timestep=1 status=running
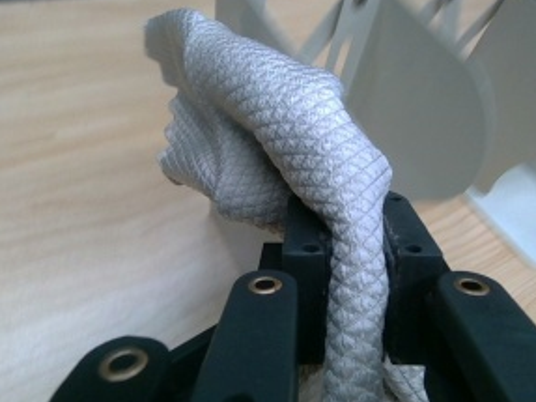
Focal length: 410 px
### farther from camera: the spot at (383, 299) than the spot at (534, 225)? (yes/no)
no

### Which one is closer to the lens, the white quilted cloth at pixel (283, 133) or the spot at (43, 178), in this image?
the white quilted cloth at pixel (283, 133)

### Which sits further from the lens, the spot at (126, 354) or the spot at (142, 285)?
the spot at (142, 285)

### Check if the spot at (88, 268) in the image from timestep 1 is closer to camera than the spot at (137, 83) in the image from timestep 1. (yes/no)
yes

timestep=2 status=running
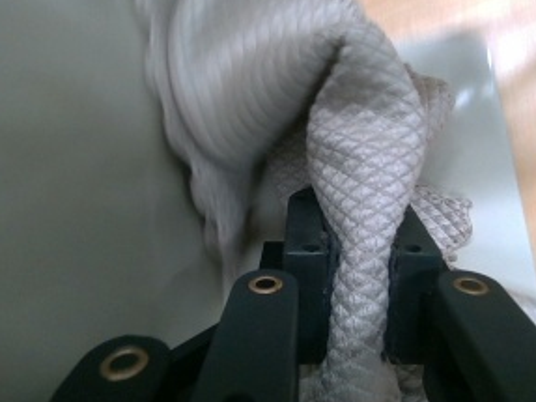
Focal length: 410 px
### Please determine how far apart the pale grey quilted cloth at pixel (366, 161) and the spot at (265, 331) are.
about 42 mm

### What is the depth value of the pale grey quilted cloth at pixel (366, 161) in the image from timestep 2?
about 84 mm

